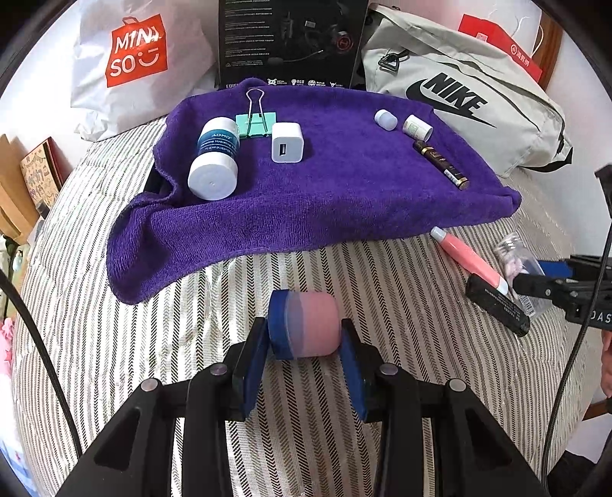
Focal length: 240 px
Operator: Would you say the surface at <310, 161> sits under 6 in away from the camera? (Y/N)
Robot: N.
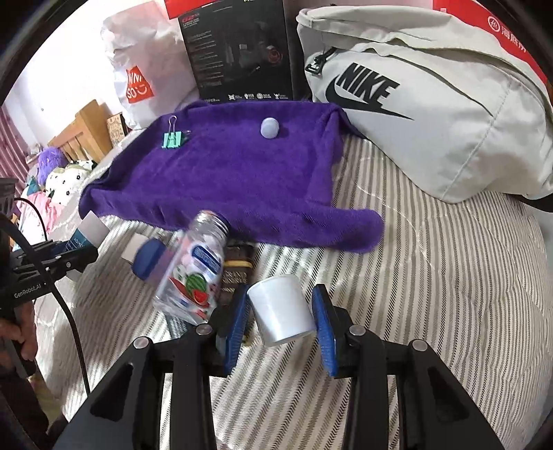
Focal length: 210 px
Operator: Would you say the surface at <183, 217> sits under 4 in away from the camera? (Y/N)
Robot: N.
